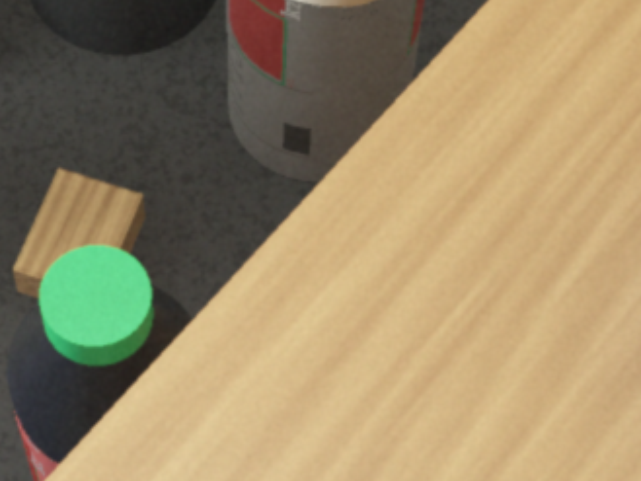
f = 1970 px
closest to cam between the can at (322, 4) and pixel (425, 22)?
[A] the can at (322, 4) [B] pixel (425, 22)
=> A
closest to cam between the block at (76, 222) and pixel (614, 386)?
[A] the block at (76, 222) [B] pixel (614, 386)
=> B
What is the distance between the camera and pixel (437, 246)?
[A] 719mm [B] 476mm
=> B
What's the z-distance of pixel (106, 22) from the camera?
[A] 1509mm [B] 1045mm [C] 501mm [D] 723mm
=> D
